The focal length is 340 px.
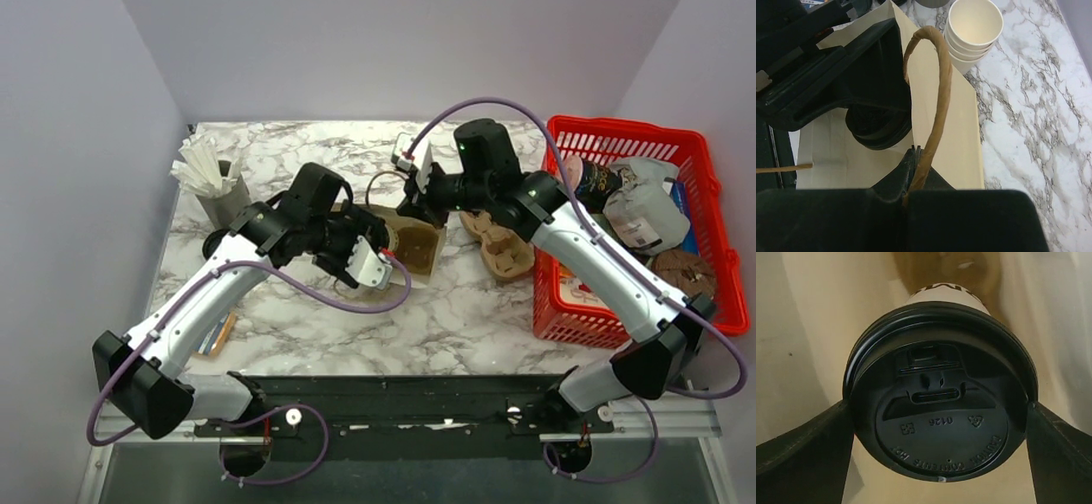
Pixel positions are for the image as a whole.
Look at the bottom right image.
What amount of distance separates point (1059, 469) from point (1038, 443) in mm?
25

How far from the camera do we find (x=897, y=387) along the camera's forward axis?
0.444 feet

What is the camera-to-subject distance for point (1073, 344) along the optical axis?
31.3cm

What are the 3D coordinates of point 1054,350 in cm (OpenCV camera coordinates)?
(13.1, -2.8, 32.7)

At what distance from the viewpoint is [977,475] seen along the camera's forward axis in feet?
0.497

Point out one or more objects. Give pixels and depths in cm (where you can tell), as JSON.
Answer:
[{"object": "open paper bag", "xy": [807, 312]}, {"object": "takeout coffee", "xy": [940, 407], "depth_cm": 13.8}]

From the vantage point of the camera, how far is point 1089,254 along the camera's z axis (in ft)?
0.909

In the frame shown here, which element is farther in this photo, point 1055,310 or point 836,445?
point 1055,310

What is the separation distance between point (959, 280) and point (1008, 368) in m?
0.225

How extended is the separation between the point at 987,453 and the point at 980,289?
0.231 m

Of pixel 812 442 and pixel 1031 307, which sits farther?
pixel 1031 307

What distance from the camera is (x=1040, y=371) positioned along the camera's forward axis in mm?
346

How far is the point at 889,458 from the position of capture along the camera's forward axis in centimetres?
14.9

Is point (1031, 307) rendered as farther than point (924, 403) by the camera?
Yes

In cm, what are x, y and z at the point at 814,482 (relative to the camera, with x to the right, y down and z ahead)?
(-3.3, 3.2, 10.7)

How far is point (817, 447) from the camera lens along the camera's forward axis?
0.108 meters

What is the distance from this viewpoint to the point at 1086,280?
28.6cm

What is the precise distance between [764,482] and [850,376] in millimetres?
69
